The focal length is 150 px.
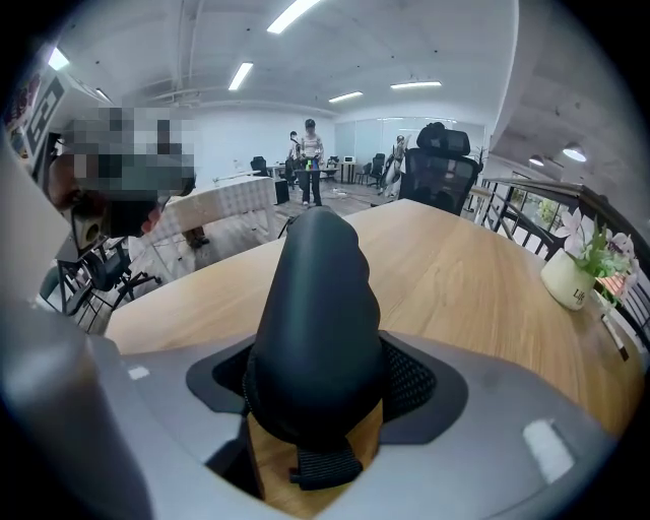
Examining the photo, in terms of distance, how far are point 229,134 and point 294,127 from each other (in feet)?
6.987

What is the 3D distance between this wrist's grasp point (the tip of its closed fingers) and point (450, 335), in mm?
128

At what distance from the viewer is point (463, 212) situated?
2325 millimetres

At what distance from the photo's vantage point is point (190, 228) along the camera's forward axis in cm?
96.9

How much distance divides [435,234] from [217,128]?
536.0 centimetres

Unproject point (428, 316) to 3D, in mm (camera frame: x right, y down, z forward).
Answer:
(105, 61, 130)

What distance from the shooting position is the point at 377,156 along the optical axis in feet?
13.691

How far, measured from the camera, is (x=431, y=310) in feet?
0.446

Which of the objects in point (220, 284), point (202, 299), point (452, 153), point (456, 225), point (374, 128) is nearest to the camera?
point (202, 299)

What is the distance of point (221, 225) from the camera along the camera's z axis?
231.8 centimetres

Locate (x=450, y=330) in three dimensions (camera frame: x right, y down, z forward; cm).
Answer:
(12.2, 7.2, 11.4)

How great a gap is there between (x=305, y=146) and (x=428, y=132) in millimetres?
2252

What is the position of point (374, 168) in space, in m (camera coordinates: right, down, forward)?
(1.623, -2.824, 4.389)

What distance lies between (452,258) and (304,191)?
10.186 ft

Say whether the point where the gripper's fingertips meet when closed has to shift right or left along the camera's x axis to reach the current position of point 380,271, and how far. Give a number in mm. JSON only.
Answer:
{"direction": "right", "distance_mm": 80}

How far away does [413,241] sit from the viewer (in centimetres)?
25.5

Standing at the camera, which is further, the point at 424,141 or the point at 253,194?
the point at 253,194

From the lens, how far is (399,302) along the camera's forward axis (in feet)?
0.485

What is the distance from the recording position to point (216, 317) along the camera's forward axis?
0.130m

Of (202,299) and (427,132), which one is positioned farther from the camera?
(427,132)

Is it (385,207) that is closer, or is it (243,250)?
(385,207)

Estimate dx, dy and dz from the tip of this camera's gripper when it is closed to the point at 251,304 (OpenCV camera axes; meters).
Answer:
(-0.068, -0.003, 0.040)

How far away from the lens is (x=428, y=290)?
0.518 feet

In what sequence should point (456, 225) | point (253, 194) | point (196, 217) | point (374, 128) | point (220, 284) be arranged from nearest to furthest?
point (220, 284)
point (456, 225)
point (196, 217)
point (253, 194)
point (374, 128)

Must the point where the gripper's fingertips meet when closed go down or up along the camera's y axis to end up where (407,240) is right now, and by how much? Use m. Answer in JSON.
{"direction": "up", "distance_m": 0.082}

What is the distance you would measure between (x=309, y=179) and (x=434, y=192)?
242.8 centimetres

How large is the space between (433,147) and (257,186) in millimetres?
1406
